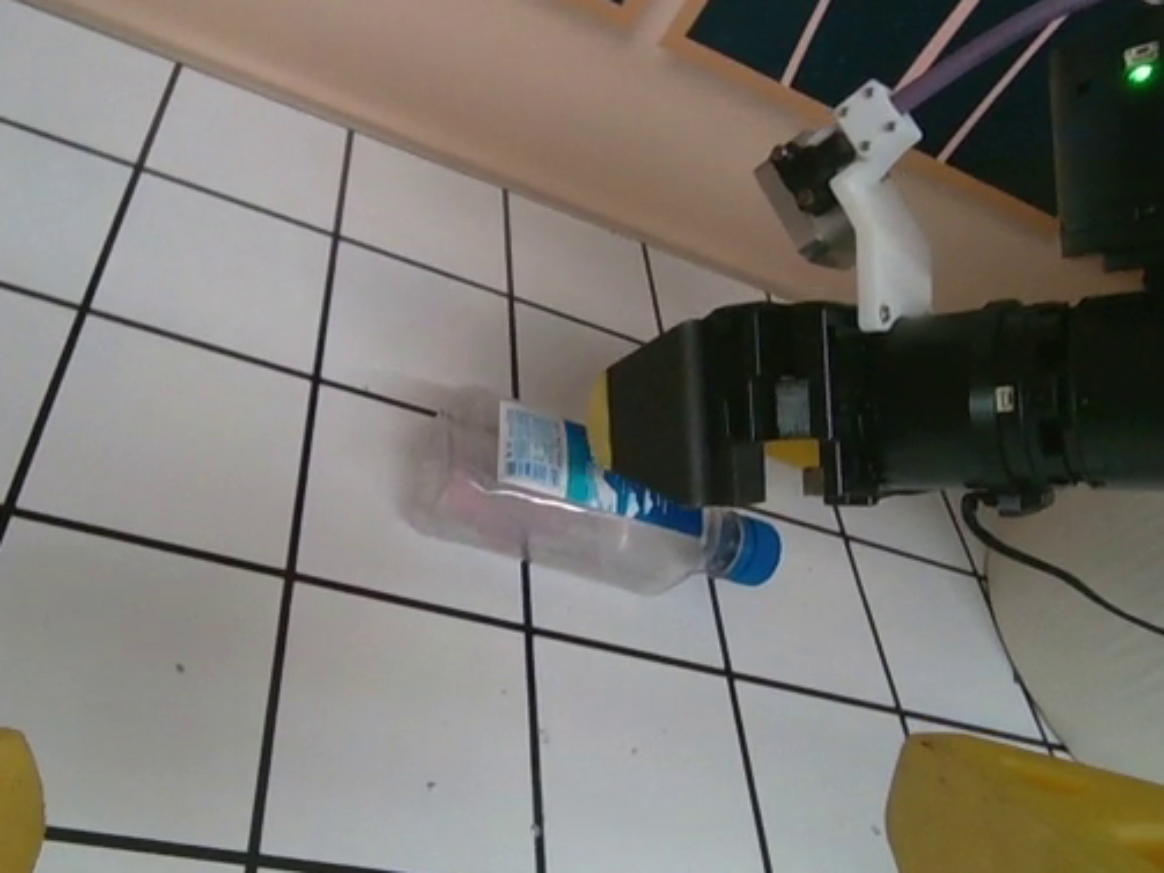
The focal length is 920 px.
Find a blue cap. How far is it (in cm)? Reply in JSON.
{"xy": [757, 563], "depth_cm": 39.8}
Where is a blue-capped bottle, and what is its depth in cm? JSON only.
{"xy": [510, 482], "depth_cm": 34.8}
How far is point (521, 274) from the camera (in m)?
0.52
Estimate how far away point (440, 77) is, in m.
0.55
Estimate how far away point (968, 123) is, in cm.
57.2
